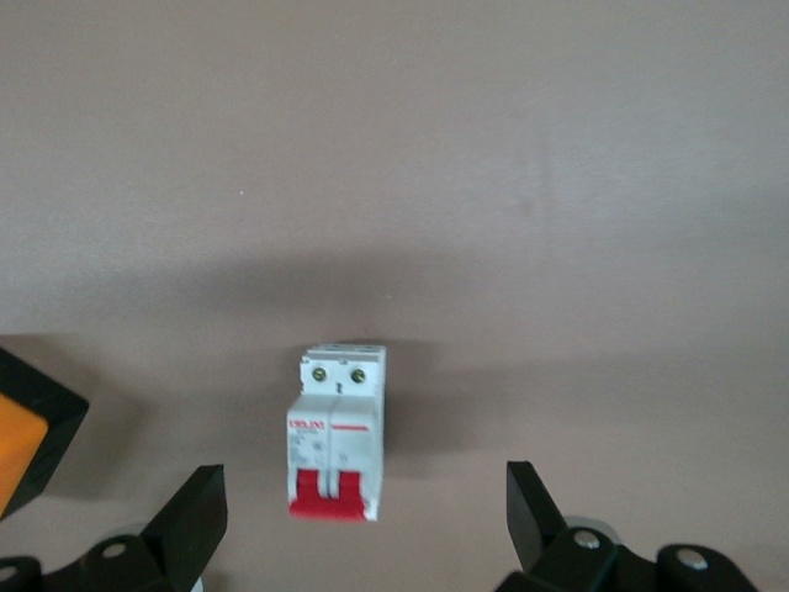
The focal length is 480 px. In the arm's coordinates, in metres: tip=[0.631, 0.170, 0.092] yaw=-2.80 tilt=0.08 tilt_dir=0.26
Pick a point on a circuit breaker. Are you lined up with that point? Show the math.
Circuit breaker: at (335, 419)
Spot straight below the gripper: (377, 428)
Gap right in the picture ≈ -0.017 m
Gap up in the picture ≈ 0.005 m
Picture right, in the arm's axes = (cos(yaw), sin(yaw)) = (cos(-2.80), sin(-2.80)) = (-0.942, -0.335)
Picture up, in the arm's axes = (-sin(yaw), cos(yaw)) = (0.335, -0.942)
Move = gap right × picture right + gap up × picture up = -0.017 × (-0.942, -0.335) + 0.005 × (0.335, -0.942) = (0.018, 0.001) m
Goal = tip + move = (0.631, 0.170) + (0.018, 0.001) = (0.649, 0.171) m
Length of the move = √(0.018² + 0.001²) = 0.018 m
Lined up (within 0.02 m)? 0.018 < 0.02, so yes
